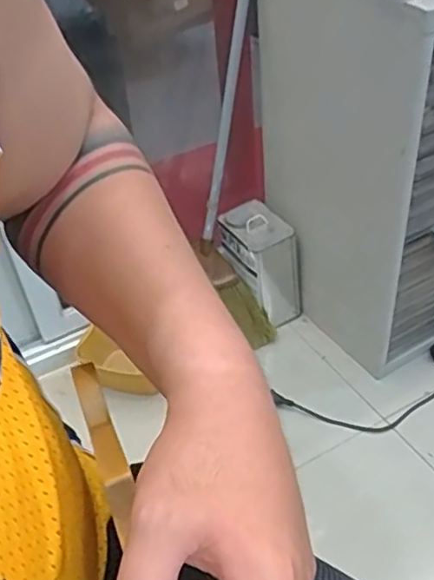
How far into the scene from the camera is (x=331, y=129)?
1.121 m

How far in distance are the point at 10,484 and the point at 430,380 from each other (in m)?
1.123

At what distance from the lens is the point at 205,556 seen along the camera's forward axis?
26.0cm

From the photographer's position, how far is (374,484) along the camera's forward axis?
3.739 feet

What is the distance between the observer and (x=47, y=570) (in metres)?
0.315

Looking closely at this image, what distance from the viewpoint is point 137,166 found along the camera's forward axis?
0.421 m

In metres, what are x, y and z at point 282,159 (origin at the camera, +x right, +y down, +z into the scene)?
(0.129, -0.246, 1.276)

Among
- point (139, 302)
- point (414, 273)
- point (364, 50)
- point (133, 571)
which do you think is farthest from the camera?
point (414, 273)

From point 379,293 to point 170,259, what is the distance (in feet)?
2.934

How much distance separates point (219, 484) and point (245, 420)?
1.44 inches

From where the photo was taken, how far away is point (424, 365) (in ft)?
4.319

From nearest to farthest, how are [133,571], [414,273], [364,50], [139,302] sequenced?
[133,571] < [139,302] < [364,50] < [414,273]

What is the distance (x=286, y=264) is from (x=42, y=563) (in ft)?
3.562

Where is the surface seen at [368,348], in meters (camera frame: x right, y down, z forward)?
(0.314, 0.124, 1.301)

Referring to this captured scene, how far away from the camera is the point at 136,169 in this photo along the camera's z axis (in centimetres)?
41.6

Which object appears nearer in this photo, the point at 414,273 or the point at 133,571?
the point at 133,571

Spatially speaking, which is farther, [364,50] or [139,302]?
[364,50]

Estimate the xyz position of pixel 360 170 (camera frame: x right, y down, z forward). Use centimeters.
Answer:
(24.2, -19.5, 109.5)

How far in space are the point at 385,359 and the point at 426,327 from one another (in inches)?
4.47

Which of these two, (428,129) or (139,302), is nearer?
(139,302)

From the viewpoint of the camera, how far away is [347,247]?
122.0 cm

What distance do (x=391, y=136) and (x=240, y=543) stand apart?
85.8 centimetres

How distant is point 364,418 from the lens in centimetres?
123.9
